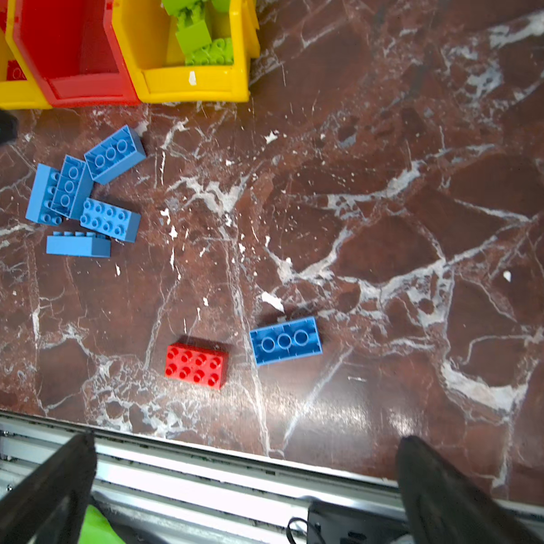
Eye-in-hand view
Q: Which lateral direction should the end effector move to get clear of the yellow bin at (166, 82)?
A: right
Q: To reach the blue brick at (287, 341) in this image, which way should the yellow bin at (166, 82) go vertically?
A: down
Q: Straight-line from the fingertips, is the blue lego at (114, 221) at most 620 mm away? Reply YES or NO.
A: YES
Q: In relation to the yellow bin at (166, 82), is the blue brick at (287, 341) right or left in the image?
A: right
